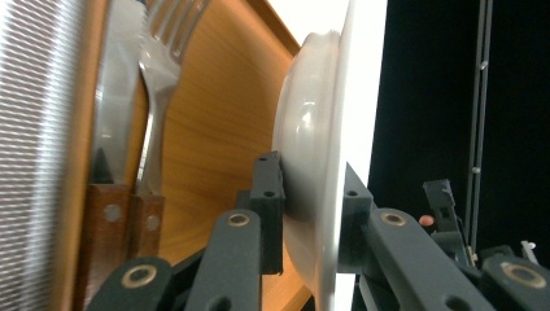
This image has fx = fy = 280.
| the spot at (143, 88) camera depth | 11.9 centimetres |
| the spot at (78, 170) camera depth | 9.3 centimetres |
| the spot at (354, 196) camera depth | 7.8 centimetres |
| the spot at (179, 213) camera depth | 14.5 centimetres |
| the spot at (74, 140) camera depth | 9.3 centimetres |
